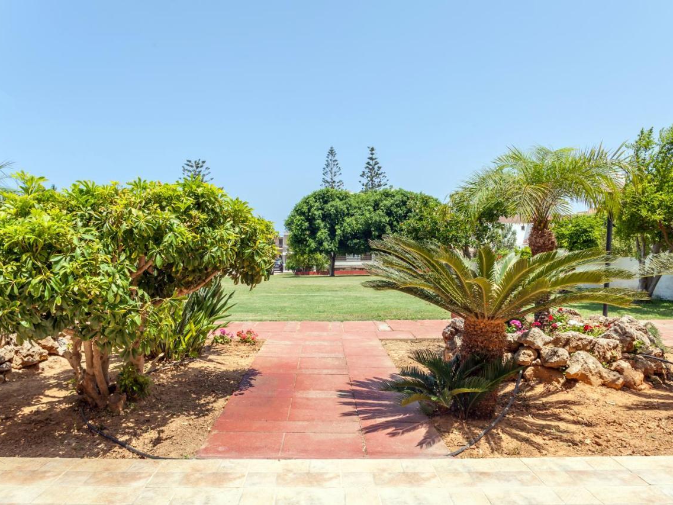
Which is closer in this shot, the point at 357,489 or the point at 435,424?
the point at 357,489

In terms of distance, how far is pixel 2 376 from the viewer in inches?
247

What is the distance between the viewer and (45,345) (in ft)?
23.3

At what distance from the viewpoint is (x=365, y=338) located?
9202 mm

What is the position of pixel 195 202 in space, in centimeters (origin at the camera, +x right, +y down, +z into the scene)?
(-160, -57, 496)

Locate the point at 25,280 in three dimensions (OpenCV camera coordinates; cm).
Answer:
(-244, 22, 345)

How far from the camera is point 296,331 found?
32.5 feet

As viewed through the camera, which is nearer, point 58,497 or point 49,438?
point 58,497

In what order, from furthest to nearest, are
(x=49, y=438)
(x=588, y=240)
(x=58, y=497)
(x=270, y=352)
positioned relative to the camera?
(x=588, y=240)
(x=270, y=352)
(x=49, y=438)
(x=58, y=497)

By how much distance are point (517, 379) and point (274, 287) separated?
1978cm

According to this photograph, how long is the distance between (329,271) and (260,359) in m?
31.4

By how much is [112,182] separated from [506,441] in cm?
474

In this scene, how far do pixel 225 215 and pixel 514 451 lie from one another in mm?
3964

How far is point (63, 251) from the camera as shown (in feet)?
12.1

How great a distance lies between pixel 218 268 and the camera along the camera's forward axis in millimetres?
5211

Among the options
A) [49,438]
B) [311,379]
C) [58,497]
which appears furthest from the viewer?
[311,379]

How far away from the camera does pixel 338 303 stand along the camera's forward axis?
15.9 meters

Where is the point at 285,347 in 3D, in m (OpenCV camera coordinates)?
(-0.98, 1.83, 8.33)

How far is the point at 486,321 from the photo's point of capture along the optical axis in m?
5.06

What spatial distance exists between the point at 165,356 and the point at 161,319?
3.29 meters

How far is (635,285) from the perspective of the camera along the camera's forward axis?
19160mm

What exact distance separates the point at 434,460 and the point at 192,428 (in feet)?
8.34
